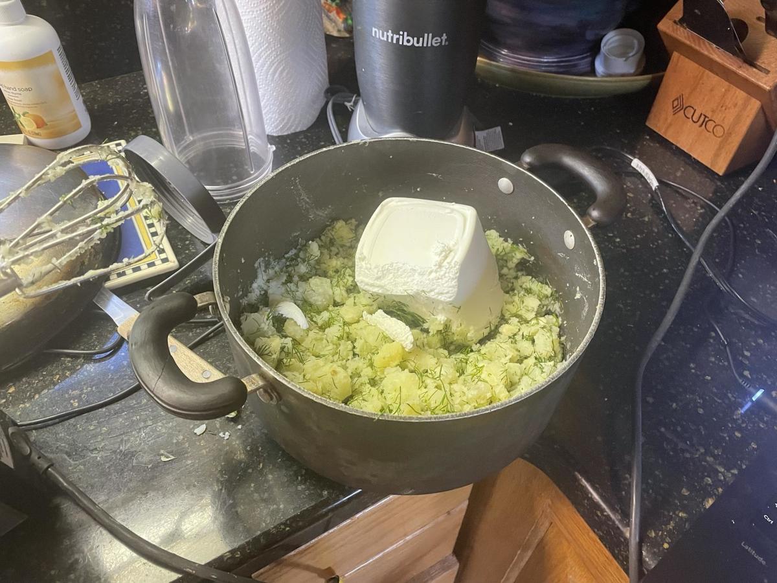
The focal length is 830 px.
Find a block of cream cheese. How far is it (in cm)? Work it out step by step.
Position in the image: (431, 262)
Edge pixels: (370, 220), (501, 310)
Apparent size = sqrt((501 - 370)^2 + (310 - 220)^2) = 159 px
Real size: about 12.4 cm
Distance from the camera = focal length * real size / apparent size = 830 * 12.4 / 159 = 64.7 cm
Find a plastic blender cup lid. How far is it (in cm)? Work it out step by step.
Position in the image: (176, 188)
Edge pixels: (133, 140), (217, 236)
Apparent size = sqrt((217 - 133)^2 + (236 - 140)^2) = 128 px
Real size: about 9.9 cm
Distance from the camera = focal length * real size / apparent size = 830 * 9.9 / 128 = 64.2 cm
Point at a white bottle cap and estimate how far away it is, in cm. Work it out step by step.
Position in the image: (621, 54)
Edge pixels: (597, 76), (640, 34)
Apparent size = sqrt((640 - 597)^2 + (76 - 34)^2) = 60 px
Real size: about 5.9 cm
Distance from the camera = focal length * real size / apparent size = 830 * 5.9 / 60 = 81.6 cm
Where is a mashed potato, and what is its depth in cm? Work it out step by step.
Position in the image: (385, 361)
Edge pixels: (243, 314), (563, 356)
Apparent size = sqrt((563 - 243)^2 + (356 - 314)^2) = 323 px
Real size: about 24.5 cm
Distance from the camera = focal length * real size / apparent size = 830 * 24.5 / 323 = 63.0 cm
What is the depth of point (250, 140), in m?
0.811
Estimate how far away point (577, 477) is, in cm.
60.7
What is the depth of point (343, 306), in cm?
66.5
